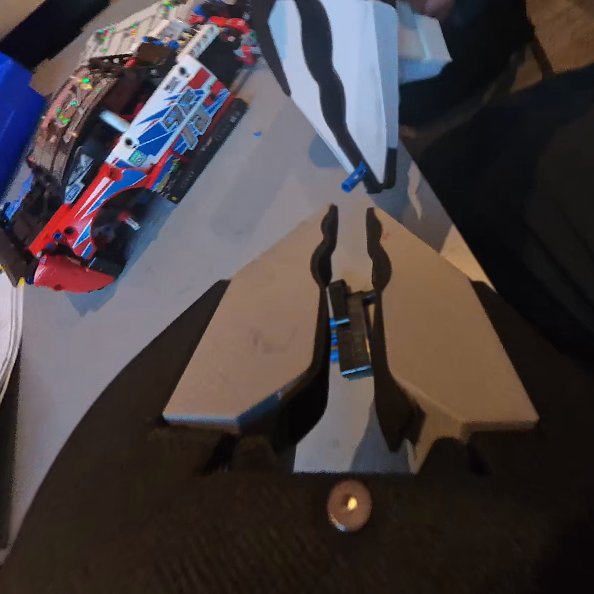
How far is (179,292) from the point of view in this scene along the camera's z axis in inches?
10.46

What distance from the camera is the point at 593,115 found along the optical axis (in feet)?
0.722

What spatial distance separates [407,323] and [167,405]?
0.161 feet

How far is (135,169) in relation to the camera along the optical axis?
0.273 metres

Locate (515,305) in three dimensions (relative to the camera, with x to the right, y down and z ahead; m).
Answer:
(0.174, 0.006, 0.275)

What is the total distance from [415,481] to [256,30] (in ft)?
0.681

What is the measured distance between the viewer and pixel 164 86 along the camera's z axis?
0.266 meters

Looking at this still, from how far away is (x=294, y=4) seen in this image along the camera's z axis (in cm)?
14.6

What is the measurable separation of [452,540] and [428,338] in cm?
3.7

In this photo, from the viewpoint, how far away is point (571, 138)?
0.739 feet

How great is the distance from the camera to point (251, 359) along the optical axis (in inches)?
3.12

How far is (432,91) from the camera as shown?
80.2 cm

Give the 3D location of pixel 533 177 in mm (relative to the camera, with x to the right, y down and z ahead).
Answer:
(171, -86, 236)

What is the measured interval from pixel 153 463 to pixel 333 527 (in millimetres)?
30

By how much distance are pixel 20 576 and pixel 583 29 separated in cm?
129.0

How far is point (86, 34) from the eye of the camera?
538 millimetres

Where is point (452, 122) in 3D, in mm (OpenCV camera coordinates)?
(426, -477, 909)

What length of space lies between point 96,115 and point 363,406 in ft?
0.841
